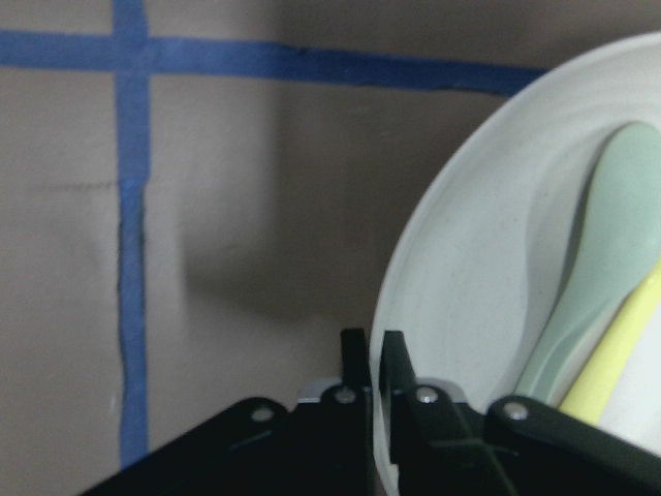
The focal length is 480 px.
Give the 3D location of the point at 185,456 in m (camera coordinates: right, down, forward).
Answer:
(-0.031, 0.042, 0.097)

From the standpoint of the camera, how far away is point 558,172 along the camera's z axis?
0.519 ft

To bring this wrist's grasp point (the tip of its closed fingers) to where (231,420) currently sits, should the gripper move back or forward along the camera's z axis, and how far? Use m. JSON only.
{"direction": "back", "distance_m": 0.053}

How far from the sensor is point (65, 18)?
0.454 feet

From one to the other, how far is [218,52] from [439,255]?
9.4 centimetres

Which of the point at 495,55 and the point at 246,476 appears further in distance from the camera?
the point at 495,55

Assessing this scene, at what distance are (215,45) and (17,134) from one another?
66mm

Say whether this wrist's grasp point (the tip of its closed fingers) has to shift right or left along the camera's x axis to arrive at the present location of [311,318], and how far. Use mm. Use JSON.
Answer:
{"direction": "left", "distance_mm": 21}

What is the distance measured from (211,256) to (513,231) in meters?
0.103

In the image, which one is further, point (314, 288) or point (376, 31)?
point (314, 288)

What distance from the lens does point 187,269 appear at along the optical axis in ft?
0.543

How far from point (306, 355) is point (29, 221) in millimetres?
103

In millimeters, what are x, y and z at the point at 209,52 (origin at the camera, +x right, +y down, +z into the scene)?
(-39, -59, 146)

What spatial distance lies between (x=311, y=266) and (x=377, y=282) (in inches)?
0.98

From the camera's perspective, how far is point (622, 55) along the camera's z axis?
0.459ft

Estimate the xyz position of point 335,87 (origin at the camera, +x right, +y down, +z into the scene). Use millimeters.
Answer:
(-1, -50, 152)

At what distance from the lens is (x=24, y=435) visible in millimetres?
176

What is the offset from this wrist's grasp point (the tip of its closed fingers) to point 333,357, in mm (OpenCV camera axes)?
(-14, 3, 22)

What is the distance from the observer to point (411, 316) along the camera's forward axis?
0.540 feet

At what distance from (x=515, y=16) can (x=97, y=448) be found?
8.35 inches

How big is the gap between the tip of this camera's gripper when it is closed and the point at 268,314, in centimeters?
4.2

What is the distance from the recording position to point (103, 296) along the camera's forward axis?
0.542ft

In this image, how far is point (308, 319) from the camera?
176mm

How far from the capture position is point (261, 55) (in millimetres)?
147
